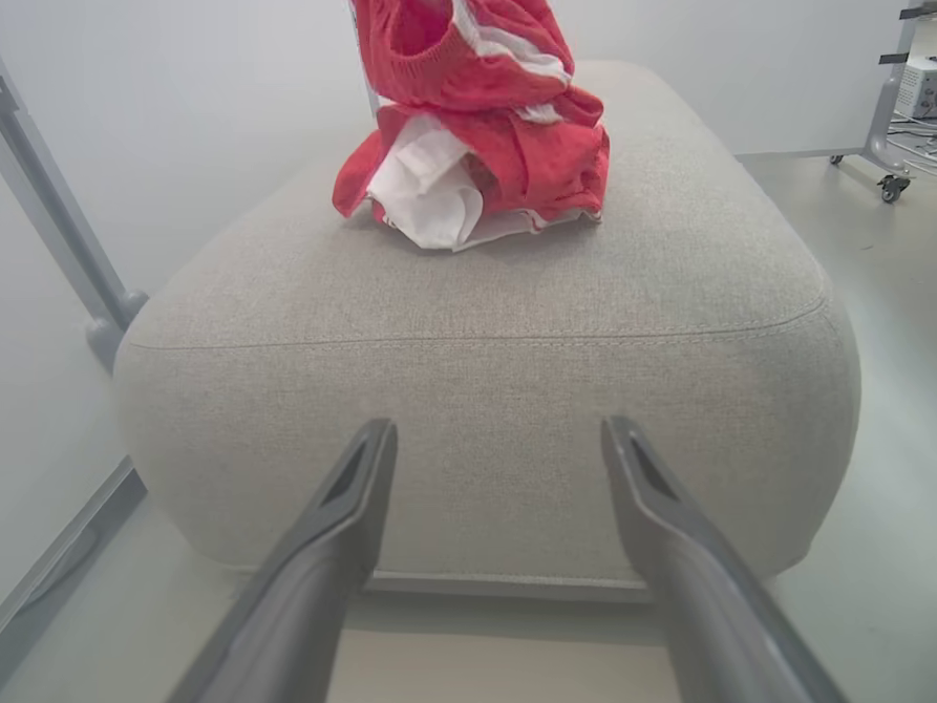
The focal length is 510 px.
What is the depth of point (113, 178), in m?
0.65
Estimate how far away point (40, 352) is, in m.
0.56
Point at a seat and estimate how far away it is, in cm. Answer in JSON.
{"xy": [486, 342], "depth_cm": 32.0}
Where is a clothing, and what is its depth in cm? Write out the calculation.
Pixel: (477, 132)
Edges: (377, 122), (602, 122)
Span in the image = 602 - 377 = 225 px
Actual span: about 14.5 cm
Depth = focal length * actual span / span in the image = 510 * 14.5 / 225 = 32.9 cm
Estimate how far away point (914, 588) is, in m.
0.50
